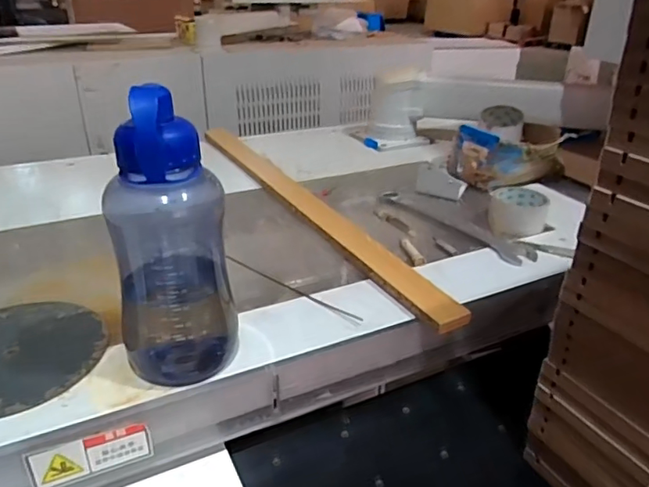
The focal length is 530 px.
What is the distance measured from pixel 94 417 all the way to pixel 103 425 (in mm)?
11

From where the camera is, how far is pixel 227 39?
89.82 inches

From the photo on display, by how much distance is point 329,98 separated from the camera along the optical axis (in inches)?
96.41

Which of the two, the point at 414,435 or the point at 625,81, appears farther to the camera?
the point at 414,435

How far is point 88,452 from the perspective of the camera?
1.535 feet

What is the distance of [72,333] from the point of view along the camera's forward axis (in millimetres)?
568

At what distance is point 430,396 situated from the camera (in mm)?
646

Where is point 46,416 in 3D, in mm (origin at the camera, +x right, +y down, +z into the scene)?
(-244, 152, 469)

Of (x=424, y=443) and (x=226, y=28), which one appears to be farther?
(x=226, y=28)

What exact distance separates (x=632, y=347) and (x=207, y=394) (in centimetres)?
37.1

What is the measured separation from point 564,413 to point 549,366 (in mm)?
44

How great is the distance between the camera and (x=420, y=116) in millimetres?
1114

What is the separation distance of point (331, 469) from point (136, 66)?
1.807 meters

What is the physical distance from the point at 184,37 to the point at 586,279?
7.908 ft

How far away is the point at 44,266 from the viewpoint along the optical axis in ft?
2.273

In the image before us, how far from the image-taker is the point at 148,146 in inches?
15.45

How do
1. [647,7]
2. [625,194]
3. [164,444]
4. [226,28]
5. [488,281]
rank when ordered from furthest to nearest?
[226,28]
[488,281]
[164,444]
[625,194]
[647,7]

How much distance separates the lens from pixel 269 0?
8.275ft

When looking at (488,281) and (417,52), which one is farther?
(417,52)

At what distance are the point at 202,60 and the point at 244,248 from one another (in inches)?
64.17

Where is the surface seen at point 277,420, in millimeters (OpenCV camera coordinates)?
(-49, 185, 557)

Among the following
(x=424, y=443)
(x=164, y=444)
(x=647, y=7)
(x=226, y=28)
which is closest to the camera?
(x=647, y=7)

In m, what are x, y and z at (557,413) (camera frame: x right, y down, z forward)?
(0.221, 0.161, 0.504)
